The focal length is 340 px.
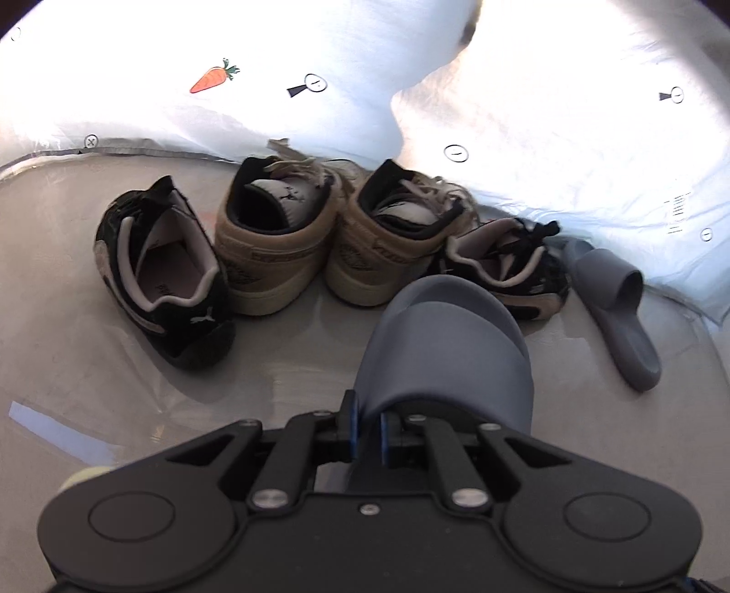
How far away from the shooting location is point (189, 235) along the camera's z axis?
218 mm

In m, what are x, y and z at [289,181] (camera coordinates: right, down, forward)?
(-0.069, -0.112, 0.270)

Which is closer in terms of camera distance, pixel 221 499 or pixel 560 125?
pixel 221 499

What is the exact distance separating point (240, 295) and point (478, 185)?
325 mm

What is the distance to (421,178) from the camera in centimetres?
31.9

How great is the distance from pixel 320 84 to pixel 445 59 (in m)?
0.141

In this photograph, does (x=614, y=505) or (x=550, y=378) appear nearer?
(x=614, y=505)

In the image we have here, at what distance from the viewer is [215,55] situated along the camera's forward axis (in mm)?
287

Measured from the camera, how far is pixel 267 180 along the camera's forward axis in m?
0.255

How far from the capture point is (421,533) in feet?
0.164

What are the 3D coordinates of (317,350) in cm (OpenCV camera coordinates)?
(-4.3, 2.9, 27.4)

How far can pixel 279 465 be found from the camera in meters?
0.072

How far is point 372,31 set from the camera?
26.4cm

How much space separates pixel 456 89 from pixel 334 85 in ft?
0.448

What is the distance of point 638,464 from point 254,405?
1.339 feet

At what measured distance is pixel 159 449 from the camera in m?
0.190

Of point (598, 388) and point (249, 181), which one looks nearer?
point (249, 181)

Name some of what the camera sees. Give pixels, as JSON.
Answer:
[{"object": "grey slide", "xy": [450, 338]}]
